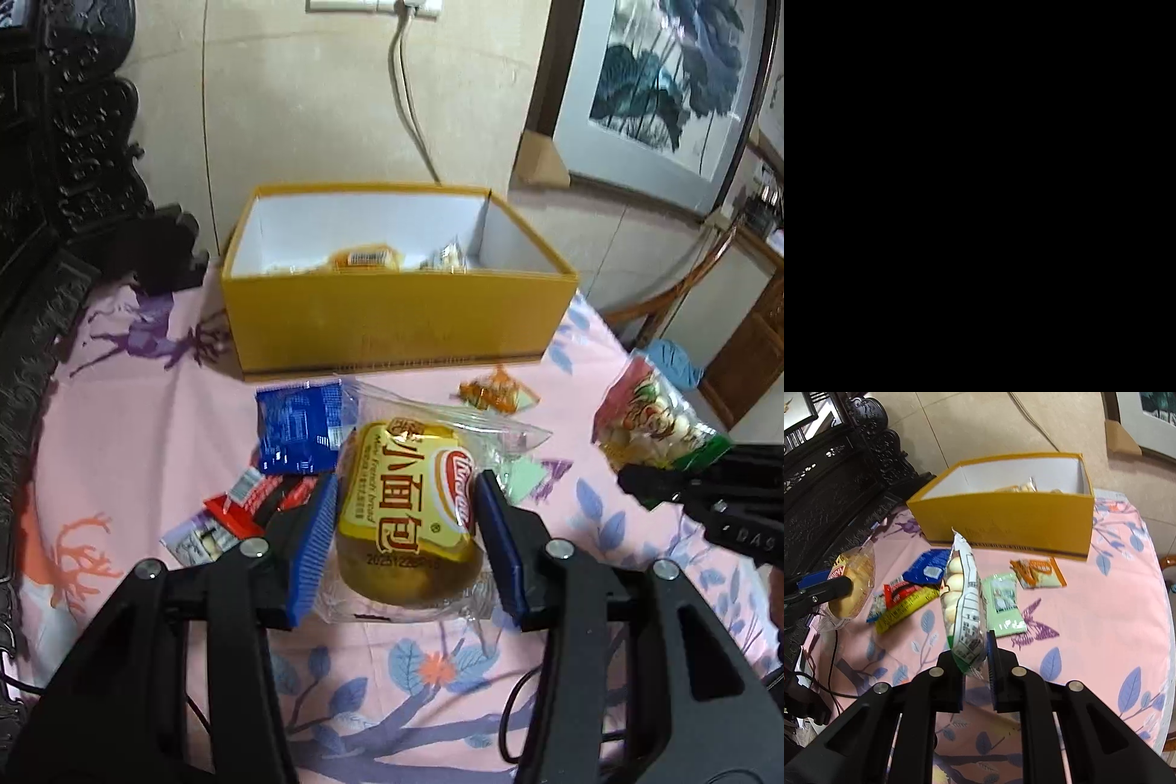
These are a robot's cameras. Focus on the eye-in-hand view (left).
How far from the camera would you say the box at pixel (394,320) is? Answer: Around 32.0 cm.
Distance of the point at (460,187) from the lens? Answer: Estimated at 44.4 cm.
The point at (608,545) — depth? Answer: Approximately 26.8 cm.
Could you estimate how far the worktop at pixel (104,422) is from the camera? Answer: Maybe 29.3 cm.
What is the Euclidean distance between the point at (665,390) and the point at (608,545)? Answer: About 18.6 cm, straight-line.
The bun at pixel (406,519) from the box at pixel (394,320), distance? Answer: 23.9 cm
